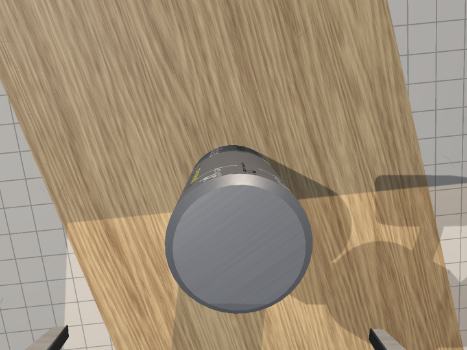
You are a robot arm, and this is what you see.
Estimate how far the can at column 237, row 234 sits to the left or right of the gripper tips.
0.3 inches right
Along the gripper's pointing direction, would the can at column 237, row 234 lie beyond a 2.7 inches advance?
no
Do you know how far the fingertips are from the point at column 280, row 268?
1.8 inches
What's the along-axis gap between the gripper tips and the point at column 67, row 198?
6.3 inches
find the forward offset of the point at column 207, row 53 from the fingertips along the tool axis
6.3 inches
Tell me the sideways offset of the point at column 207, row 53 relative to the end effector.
0.4 inches left
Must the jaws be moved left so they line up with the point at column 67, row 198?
yes
